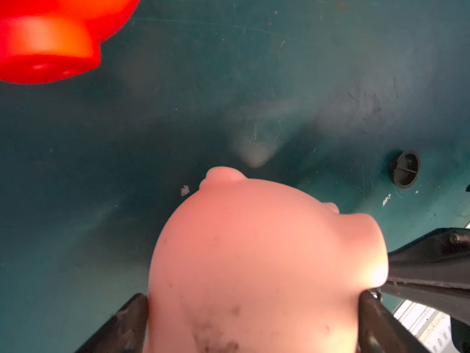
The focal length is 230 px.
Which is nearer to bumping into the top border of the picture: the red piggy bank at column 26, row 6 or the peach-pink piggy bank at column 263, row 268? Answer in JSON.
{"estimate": "the red piggy bank"}
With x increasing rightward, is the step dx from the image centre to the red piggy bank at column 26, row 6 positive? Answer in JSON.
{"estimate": "no"}
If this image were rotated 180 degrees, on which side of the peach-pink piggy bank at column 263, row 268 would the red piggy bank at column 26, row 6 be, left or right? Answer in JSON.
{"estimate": "right"}
